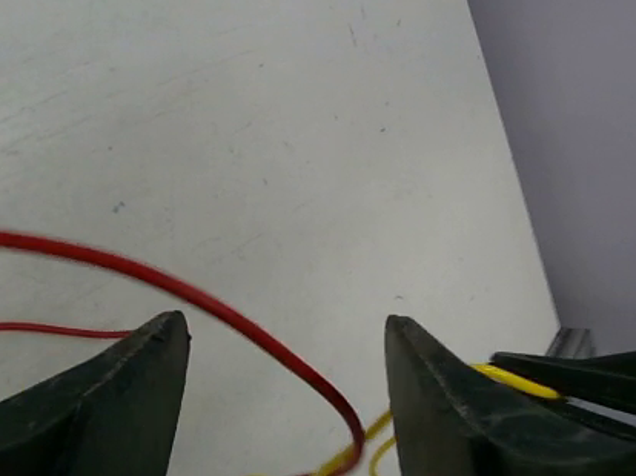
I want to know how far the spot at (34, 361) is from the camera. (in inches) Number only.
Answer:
9.6
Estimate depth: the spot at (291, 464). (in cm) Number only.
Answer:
34.9
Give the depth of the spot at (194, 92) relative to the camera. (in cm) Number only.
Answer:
31.8
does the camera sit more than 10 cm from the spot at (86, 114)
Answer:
Yes.
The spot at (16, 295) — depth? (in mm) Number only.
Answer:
241
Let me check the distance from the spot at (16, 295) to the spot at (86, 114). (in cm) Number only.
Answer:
8.6
